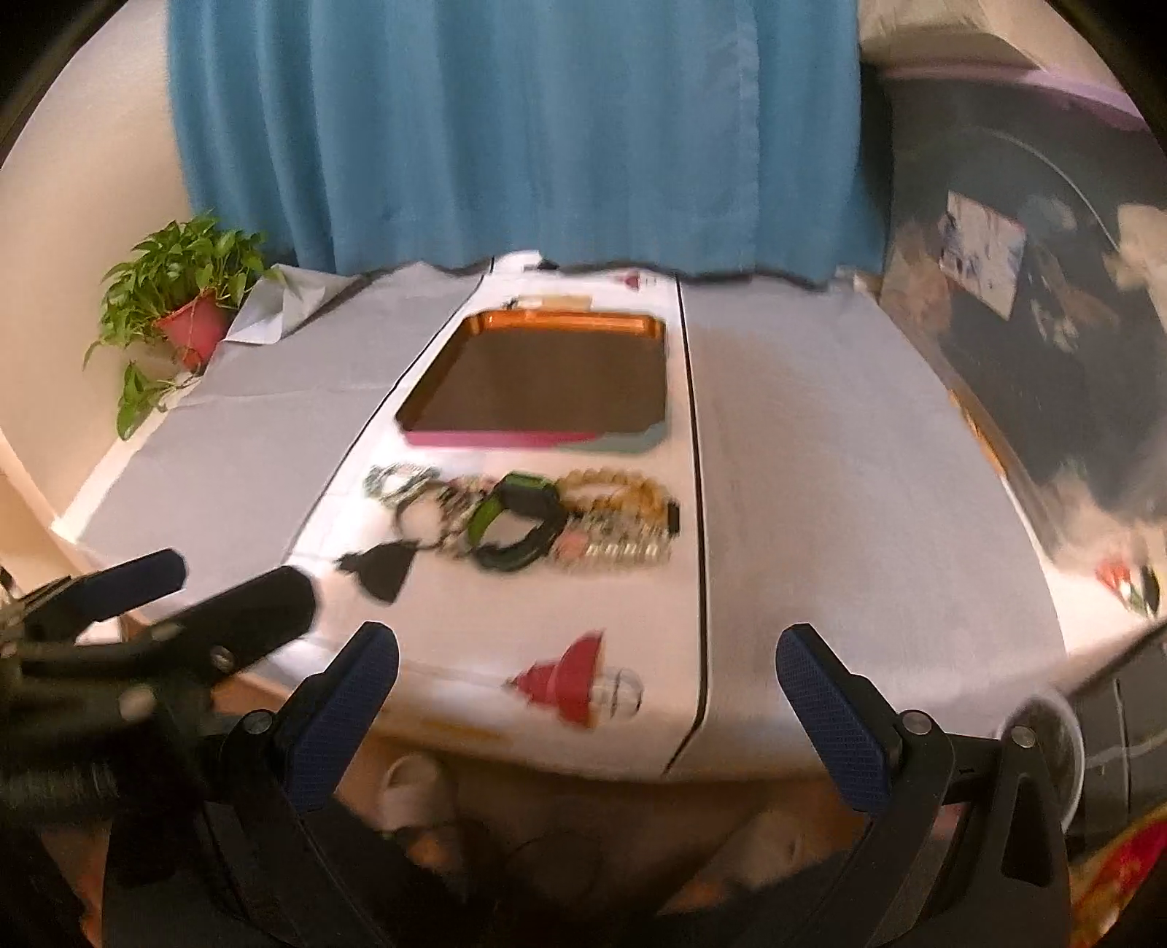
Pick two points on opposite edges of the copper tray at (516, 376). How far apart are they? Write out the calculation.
Actual size: about 26.0 cm
Edges: (419, 380), (664, 374)
Apparent size = sqrt((664 - 419)^2 + (380 - 374)^2) = 245 px
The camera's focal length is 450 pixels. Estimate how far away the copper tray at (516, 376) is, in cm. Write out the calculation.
Depth = focal length * actual size / apparent size = 450 * 26.0 / 245 = 47.8 cm
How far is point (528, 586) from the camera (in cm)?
28.7
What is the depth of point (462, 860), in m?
0.499
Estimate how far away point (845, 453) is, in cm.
35.8
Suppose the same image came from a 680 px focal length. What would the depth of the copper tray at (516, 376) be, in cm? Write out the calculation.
Depth = focal length * actual size / apparent size = 680 * 26.0 / 245 = 72.2 cm
